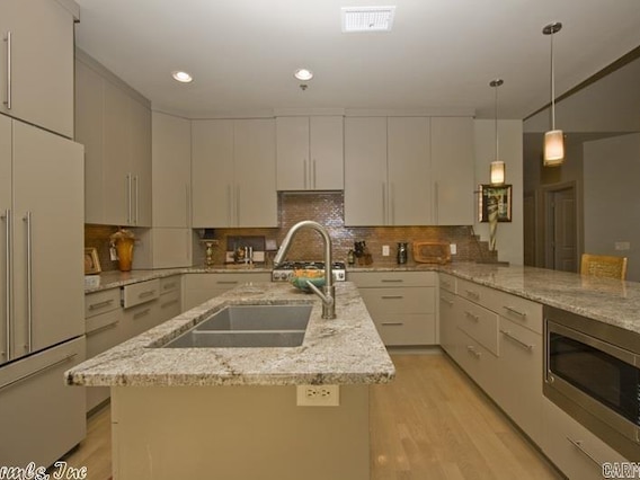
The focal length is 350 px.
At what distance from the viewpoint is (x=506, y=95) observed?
3282 mm

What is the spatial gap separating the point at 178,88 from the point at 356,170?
1.88 metres

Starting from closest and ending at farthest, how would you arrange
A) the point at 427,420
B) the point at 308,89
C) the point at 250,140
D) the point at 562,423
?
the point at 562,423 < the point at 427,420 < the point at 308,89 < the point at 250,140

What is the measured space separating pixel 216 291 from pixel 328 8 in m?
2.62

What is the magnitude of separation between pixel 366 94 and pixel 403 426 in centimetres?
282

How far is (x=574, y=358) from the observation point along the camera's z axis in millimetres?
1507

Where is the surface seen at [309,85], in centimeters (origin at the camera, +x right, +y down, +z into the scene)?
(-9, -138, 310)

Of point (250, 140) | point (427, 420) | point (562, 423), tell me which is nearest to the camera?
point (562, 423)

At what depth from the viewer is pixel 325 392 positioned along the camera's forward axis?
88 cm

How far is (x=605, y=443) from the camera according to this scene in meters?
1.32

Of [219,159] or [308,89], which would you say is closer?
[308,89]

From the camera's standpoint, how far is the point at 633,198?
4.67 m

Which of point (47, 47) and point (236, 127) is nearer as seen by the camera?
point (47, 47)

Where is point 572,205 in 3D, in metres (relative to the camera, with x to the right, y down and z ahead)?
(4.16, -0.56, 5.53)

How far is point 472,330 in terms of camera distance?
2.65 metres

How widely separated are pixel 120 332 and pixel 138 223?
113 centimetres

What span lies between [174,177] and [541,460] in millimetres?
3782

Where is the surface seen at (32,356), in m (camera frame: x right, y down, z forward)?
(-1.37, 0.56, 1.71)

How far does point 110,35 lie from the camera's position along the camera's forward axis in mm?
2386

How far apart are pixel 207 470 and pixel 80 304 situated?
60.8 inches

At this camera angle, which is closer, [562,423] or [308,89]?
[562,423]

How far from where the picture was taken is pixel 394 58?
2616 millimetres

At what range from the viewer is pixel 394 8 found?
6.67 ft
